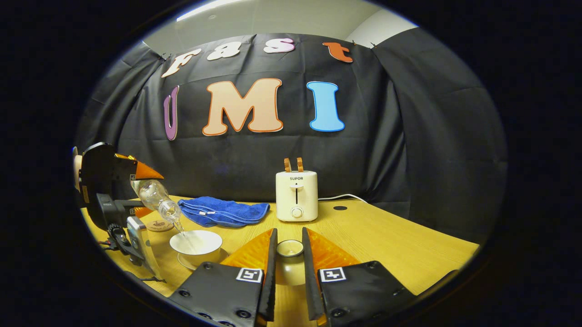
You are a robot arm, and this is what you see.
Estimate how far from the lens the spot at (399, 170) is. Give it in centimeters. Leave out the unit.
60.6
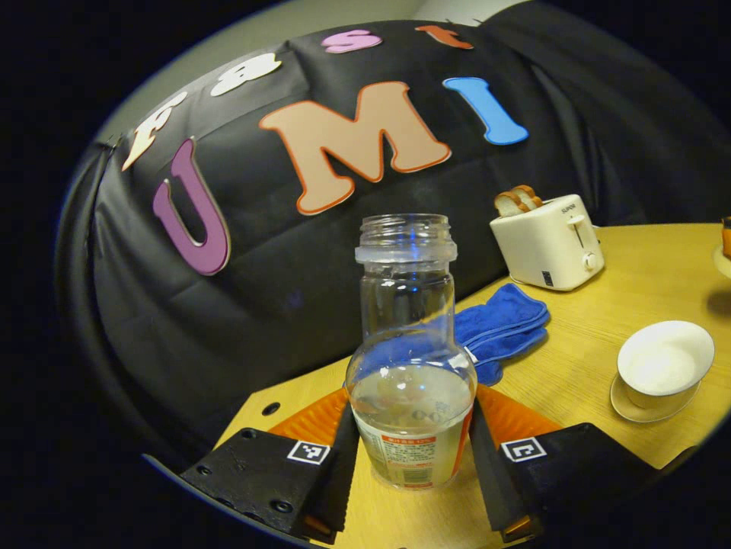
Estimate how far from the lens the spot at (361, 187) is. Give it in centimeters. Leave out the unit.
45.9
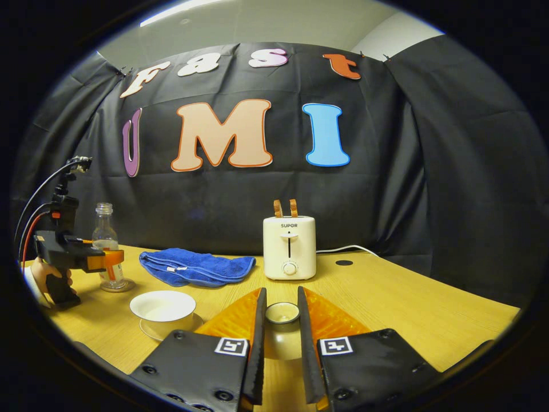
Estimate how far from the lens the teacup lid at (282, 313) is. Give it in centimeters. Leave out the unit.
11.3
